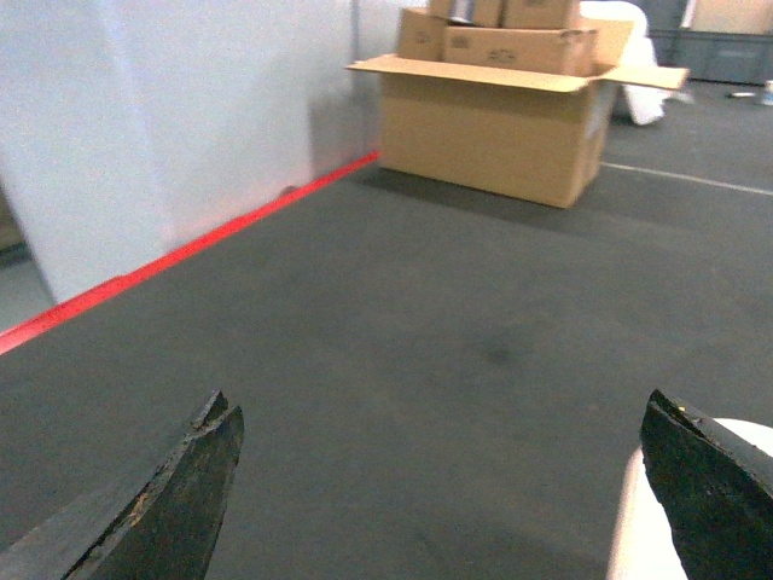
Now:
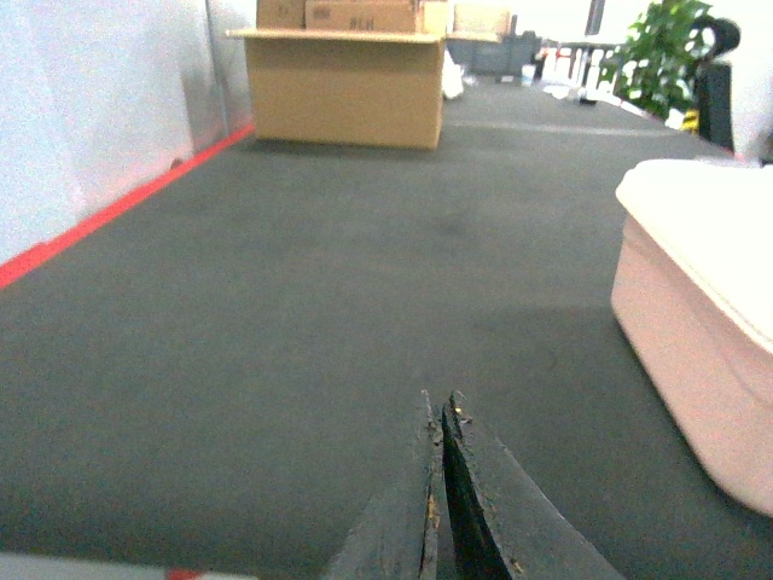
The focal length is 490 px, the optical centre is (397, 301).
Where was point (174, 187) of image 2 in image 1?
[263, 224]
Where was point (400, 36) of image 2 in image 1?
[534, 81]
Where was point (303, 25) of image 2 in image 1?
[439, 55]
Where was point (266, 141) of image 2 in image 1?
[389, 171]
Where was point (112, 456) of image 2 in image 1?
out of view
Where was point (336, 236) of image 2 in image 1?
[364, 330]
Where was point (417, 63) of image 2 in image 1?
[555, 110]
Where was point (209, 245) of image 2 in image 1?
[237, 314]
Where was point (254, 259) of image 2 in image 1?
[261, 346]
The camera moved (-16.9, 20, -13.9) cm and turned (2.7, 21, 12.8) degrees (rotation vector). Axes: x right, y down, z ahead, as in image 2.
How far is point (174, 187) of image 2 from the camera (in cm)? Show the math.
Match in image 1: (263, 224)
Lens distortion: small
With the camera's turn undone = (263, 224) rotated by (-2.7, -21, -12.8) degrees = (25, 295)
Parallax in x = 25 - 174 = -149 px
Pixels from centre = 25 - 397 = -372 px
Depth = (focal length · move right - pixels from centre · move ahead) / parallax = (490 · (-16.9) - (-372) · (-13.9)) / (-149) = (-8281 - 5170.8) / (-149) = -13451.8 / (-149) = 90.3 cm
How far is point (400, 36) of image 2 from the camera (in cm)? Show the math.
Match in image 1: (534, 81)
Lens distortion: small
With the camera's turn undone = (534, 81) rotated by (-2.7, -21, -12.8) degrees = (304, 107)
Parallax in x = 304 - 400 = -96 px
Pixels from centre = 304 - 397 = -93 px
Depth = (focal length · move right - pixels from centre · move ahead) / parallax = (490 · (-16.9) - (-93) · (-13.9)) / (-96) = (-8281 - 1292.7) / (-96) = -9573.7 / (-96) = 99.7 cm
